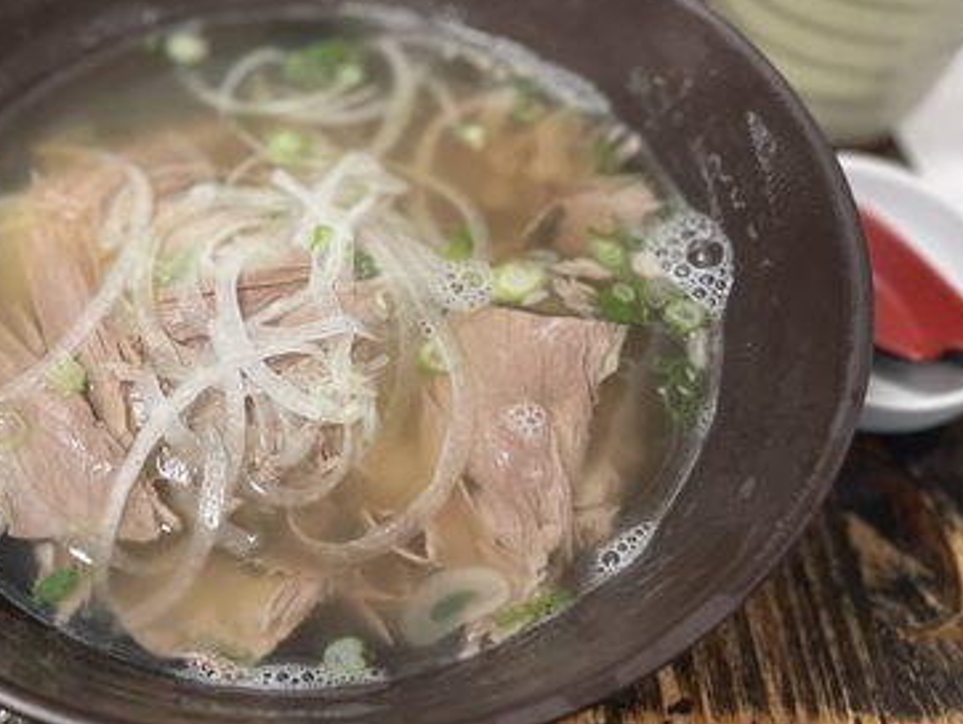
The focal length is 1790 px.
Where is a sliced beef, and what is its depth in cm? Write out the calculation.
Position in the image: (522, 440)
Opposite edges: (514, 597), (549, 318)
Span in the image = √((549 - 514)² + (597 - 318)²) = 281 px
Physical span ≈ 5.6 cm
Depth = focal length × physical span / span in the image = 1790 × 5.6 / 281 = 35.7 cm
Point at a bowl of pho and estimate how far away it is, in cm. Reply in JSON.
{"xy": [299, 323], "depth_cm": 36.2}
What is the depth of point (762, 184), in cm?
35.9
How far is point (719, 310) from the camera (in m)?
0.367
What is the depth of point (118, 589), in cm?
34.2
